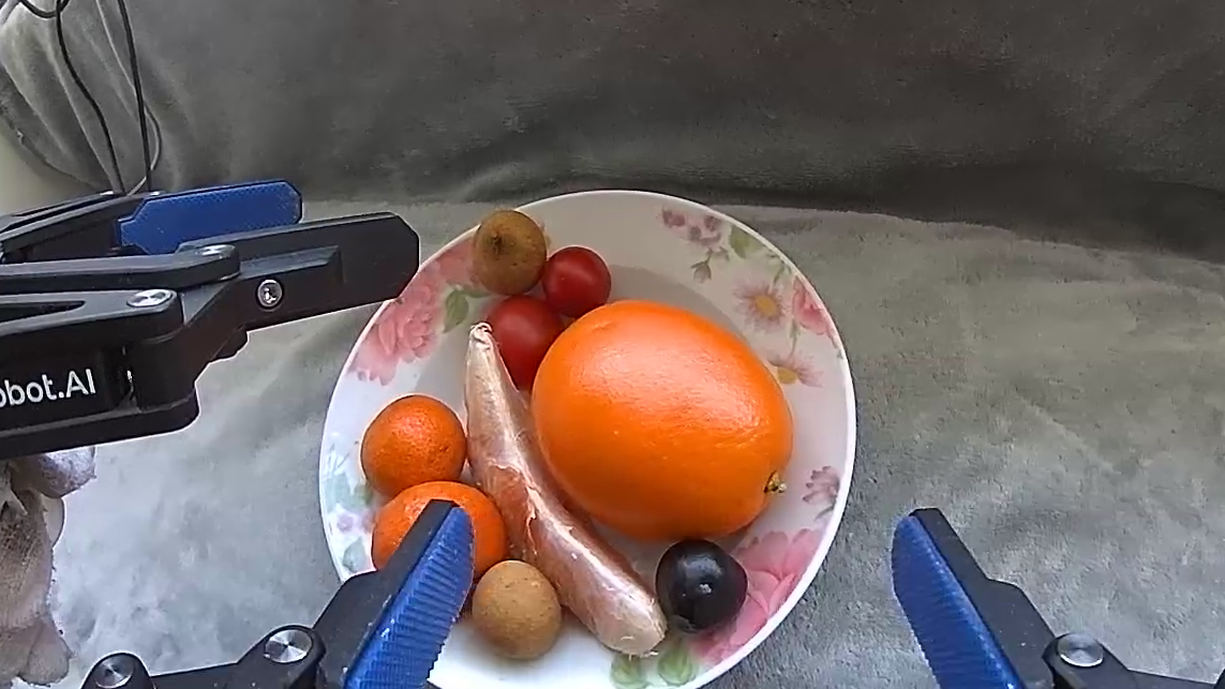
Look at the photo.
Scanning this photo from bottom to top, which of the big orange at pixel (665, 420) or the dark plum do you reach last?
Answer: the big orange
Pushing the floral plate at pixel (815, 350) from its left side in the image, would it travel toward the edge or the middle of the photo?
Answer: the edge
